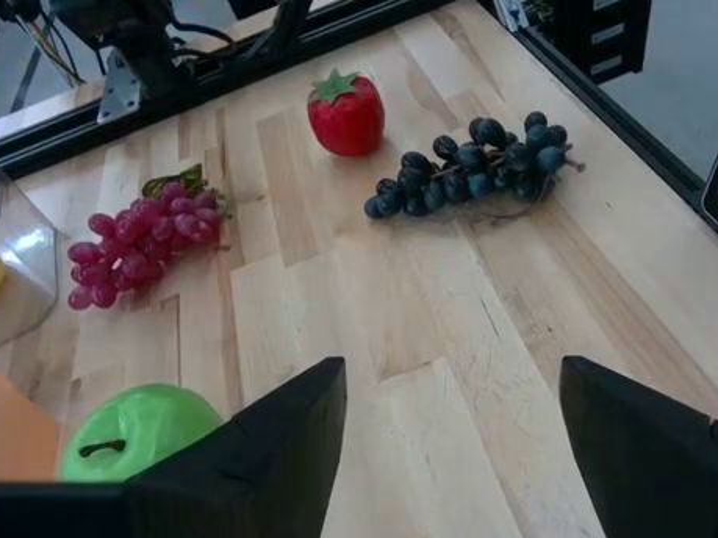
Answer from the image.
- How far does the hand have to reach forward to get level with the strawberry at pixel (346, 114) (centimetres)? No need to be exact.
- 33 centimetres along the approach axis.
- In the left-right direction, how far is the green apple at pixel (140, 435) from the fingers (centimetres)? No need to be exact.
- 14 centimetres left or so.
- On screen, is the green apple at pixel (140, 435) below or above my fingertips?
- The green apple at pixel (140, 435) appears below the fingertips in the frame.
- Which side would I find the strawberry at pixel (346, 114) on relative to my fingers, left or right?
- The strawberry at pixel (346, 114)? left.
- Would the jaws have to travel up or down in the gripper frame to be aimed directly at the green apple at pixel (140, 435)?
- The gripper should go down.
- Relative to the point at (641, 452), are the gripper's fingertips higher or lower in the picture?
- The gripper's fingertips are higher in the picture.
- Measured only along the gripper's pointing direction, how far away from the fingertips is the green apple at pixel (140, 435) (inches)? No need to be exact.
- 4 inches along the approach axis.
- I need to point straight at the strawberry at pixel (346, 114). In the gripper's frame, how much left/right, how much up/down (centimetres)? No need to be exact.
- Shift 6 centimetres left and 5 centimetres up.
